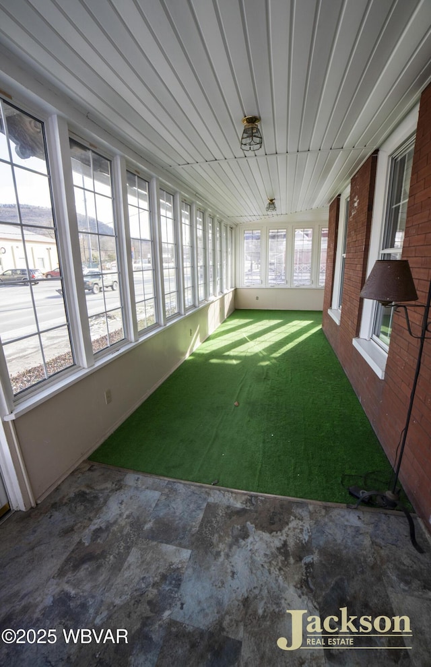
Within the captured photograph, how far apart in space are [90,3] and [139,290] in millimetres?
2479

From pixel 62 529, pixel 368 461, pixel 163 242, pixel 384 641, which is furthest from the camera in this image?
pixel 163 242

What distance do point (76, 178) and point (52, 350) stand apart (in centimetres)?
151

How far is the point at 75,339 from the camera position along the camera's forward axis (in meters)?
2.51

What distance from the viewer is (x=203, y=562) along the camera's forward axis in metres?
1.64

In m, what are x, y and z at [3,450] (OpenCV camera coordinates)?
(-1.44, 0.79, 1.89)

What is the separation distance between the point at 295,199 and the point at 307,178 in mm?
1553

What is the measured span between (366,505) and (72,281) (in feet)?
9.37

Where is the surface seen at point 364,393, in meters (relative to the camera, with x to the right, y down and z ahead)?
(1.72, 0.69, 3.21)

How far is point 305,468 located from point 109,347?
7.40 ft

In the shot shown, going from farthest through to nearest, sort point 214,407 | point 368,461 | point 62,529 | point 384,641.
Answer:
point 214,407
point 368,461
point 62,529
point 384,641

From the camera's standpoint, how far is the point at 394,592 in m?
1.47

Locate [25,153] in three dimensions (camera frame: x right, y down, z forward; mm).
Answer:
(-1341, -1274, 1974)

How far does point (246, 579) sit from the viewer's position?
155 centimetres

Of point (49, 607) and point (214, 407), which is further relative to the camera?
point (214, 407)

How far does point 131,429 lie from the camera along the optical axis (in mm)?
2990

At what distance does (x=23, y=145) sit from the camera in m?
1.96

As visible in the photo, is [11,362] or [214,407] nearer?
[11,362]

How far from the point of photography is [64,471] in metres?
2.34

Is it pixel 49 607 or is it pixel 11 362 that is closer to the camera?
pixel 49 607

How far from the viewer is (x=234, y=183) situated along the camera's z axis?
4332mm

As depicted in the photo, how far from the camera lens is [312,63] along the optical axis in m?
1.75

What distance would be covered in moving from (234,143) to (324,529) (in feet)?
11.3
